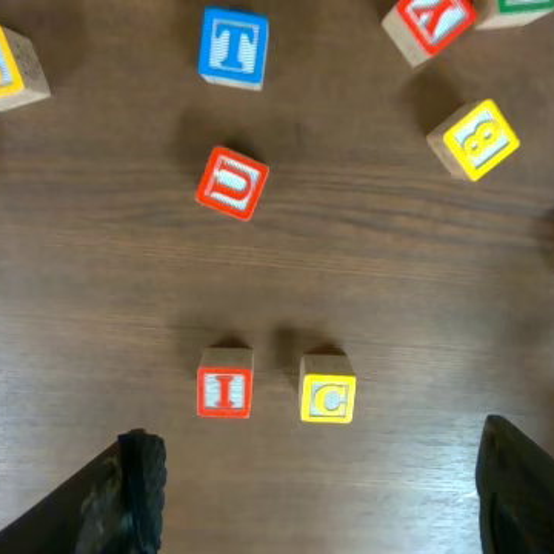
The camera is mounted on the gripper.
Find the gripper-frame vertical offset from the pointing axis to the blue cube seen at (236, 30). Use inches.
It's 2.9 inches up in the gripper's frame.
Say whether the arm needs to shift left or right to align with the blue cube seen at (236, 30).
Left for the blue cube seen at (236, 30).
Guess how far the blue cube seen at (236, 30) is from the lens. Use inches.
It's about 9.4 inches away.
